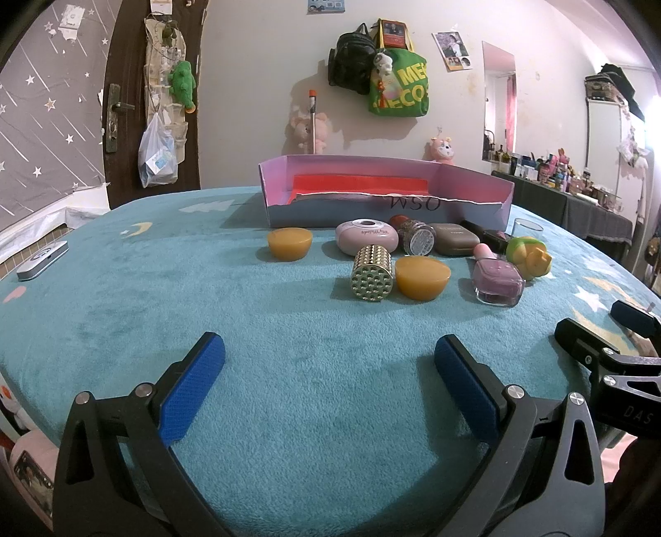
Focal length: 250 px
Input: Okay, how far behind pixel <296, 410> does pixel <289, 279> sit? Answer in a sentence.
Output: The depth gap between pixel <296, 410> and the farther pixel <289, 279> is 88 mm.
Input: Okay, how far behind pixel <189, 422> does pixel <199, 305> sit? Answer in a sentence.
Output: The depth gap between pixel <189, 422> and the farther pixel <199, 305> is 73 mm.
Input: Okay, how far behind pixel <281, 262> does pixel <352, 182> sit? Answer in a sentence.
Output: The depth gap between pixel <281, 262> and the farther pixel <352, 182> is 247 mm.
Input: please estimate depth for pixel <240, 138>
Answer in a sentence.
Output: Pixel <240, 138> has a depth from the camera of 1243 mm.
Input: Distance between pixel <199, 305> and pixel <240, 138> please
Answer in a sentence.
Output: The vector from pixel <199, 305> to pixel <240, 138> has a length of 1382 mm.
